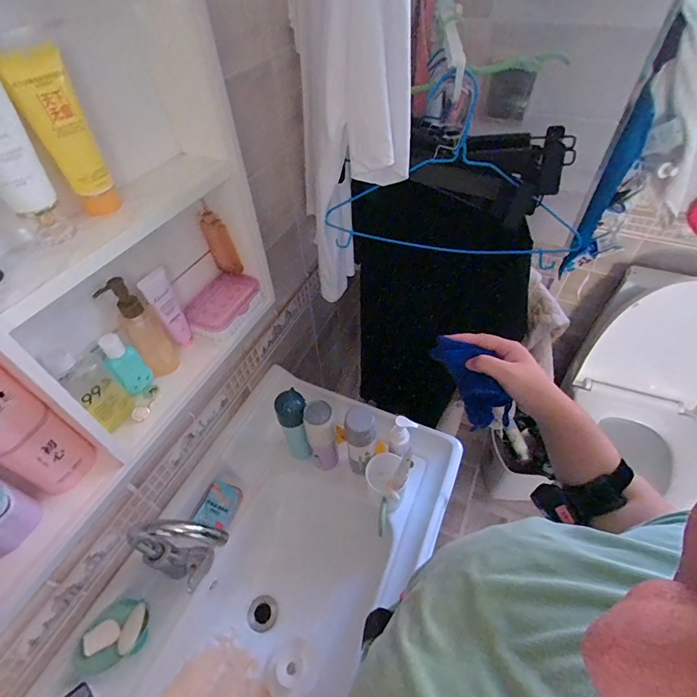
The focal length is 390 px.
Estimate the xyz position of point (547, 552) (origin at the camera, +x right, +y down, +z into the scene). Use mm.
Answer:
(157, 161, 304)

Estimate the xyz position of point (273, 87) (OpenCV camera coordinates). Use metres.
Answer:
(-0.135, -0.471, 0.697)

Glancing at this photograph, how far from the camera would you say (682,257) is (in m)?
1.212

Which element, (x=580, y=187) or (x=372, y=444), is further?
(x=580, y=187)

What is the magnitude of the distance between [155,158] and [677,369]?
62.59 inches

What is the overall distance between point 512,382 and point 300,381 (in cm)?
57.6

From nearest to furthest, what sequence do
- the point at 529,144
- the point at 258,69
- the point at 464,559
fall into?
the point at 464,559
the point at 529,144
the point at 258,69

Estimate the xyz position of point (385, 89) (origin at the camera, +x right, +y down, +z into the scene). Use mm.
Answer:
(39, -274, 408)

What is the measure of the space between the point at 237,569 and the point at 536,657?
0.653 meters

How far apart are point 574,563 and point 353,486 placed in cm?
57.0

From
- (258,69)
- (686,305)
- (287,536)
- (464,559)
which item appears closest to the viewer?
(464,559)

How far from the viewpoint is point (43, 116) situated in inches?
13.70

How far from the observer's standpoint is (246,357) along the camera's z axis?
2.811ft

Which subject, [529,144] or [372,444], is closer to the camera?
[529,144]

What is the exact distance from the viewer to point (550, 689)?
0.731 feet

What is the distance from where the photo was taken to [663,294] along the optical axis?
1.142 m

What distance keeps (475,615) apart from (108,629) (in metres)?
0.620

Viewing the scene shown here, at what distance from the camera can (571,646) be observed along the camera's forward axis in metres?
0.233

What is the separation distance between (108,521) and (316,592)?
0.397 m

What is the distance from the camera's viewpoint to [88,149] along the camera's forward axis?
1.259ft

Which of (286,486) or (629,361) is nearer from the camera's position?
(286,486)

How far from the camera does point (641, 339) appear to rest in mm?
1264

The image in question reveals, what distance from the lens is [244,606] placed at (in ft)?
2.591
